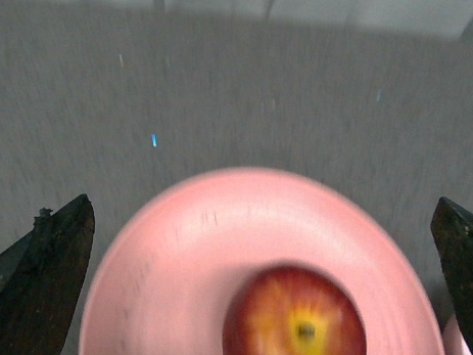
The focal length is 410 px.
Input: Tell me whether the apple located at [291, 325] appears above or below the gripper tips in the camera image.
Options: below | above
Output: below
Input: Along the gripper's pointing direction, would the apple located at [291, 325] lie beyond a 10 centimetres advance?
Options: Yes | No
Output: No
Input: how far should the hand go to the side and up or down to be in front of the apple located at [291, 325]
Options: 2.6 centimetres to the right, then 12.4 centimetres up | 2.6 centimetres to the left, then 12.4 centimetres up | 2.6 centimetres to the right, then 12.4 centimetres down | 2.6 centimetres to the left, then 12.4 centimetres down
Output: 2.6 centimetres to the right, then 12.4 centimetres down
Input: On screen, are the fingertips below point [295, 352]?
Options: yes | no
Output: no
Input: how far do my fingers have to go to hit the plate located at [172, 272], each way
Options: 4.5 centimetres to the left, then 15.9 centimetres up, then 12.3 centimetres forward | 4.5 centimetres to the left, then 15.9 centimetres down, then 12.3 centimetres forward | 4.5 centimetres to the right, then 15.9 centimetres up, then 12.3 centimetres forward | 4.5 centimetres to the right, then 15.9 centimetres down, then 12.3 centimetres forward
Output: 4.5 centimetres to the left, then 15.9 centimetres down, then 12.3 centimetres forward
